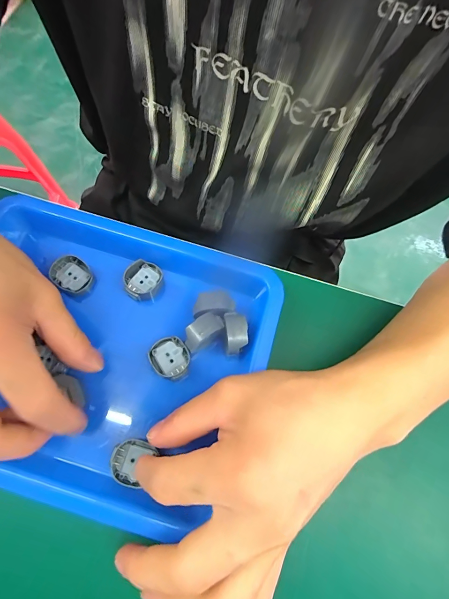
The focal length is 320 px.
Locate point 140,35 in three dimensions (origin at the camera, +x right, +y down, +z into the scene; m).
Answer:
(-0.049, -0.155, 0.191)

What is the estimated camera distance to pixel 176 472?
143 millimetres

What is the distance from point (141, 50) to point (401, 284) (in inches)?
45.63

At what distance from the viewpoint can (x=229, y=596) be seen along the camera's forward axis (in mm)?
134

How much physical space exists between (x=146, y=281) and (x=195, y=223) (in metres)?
0.097

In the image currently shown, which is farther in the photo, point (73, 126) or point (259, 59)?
point (73, 126)

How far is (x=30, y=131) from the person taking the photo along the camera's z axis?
119.8 cm

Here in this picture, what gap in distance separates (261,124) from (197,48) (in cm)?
5.6

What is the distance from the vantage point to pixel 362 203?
0.765 feet

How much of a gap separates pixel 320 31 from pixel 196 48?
2.79 inches

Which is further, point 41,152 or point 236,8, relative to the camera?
point 41,152

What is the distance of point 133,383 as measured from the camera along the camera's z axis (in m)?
0.220

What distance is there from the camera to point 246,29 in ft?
0.571

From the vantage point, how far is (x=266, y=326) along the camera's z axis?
21.4 cm

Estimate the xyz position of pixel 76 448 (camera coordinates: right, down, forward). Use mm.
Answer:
(-92, 92, 193)

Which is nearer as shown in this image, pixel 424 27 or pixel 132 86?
pixel 424 27

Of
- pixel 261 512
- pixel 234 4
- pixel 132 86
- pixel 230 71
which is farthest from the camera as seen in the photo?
pixel 132 86

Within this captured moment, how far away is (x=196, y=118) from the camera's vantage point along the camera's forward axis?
0.231 m

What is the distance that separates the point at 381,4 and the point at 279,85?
0.059m

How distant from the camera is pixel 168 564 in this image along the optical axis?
138 mm

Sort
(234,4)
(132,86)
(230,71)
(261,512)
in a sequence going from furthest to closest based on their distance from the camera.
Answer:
(132,86) → (230,71) → (234,4) → (261,512)

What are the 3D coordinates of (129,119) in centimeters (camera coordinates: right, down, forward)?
(-7.4, -13.9, 24.9)

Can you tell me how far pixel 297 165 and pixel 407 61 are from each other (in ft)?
0.262
